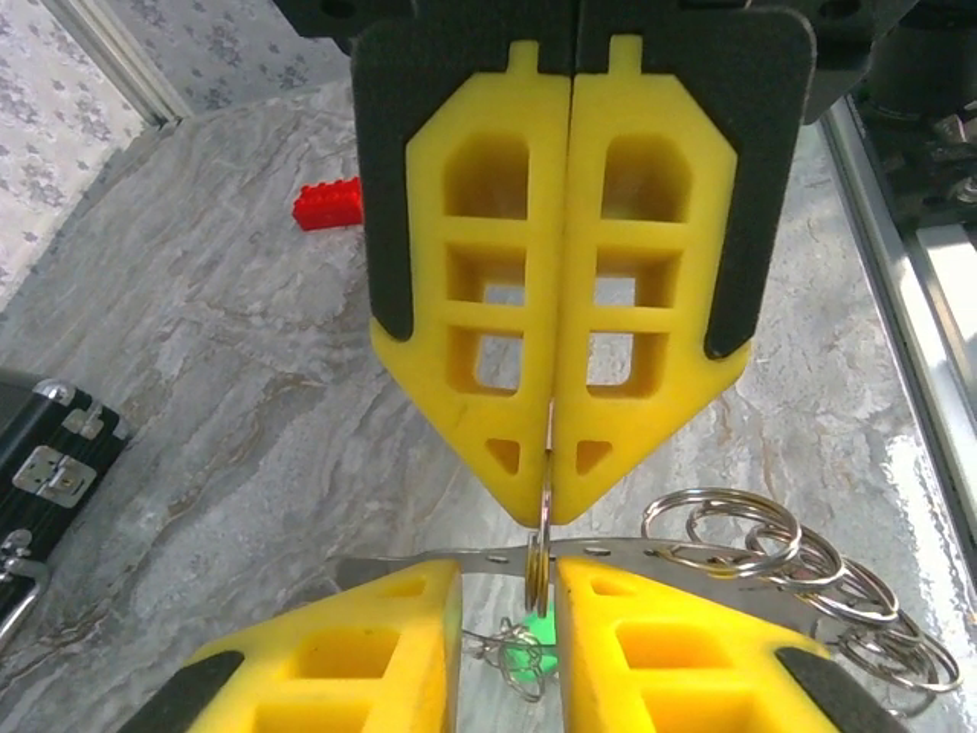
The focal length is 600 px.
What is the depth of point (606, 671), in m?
0.061
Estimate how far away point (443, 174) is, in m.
0.073
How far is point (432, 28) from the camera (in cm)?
6.8
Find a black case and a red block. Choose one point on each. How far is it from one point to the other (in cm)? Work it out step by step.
Black case: at (63, 439), depth ≈ 36.5 cm
Red block: at (327, 205), depth ≈ 47.1 cm
Difference across the image ≈ 21.8 cm
Depth difference = 47.1 - 36.5 = 10.6 cm
Total distance = sqrt(difference across the image^2 + depth difference^2) = sqrt(21.8^2 + 10.6^2) = 24.2 cm
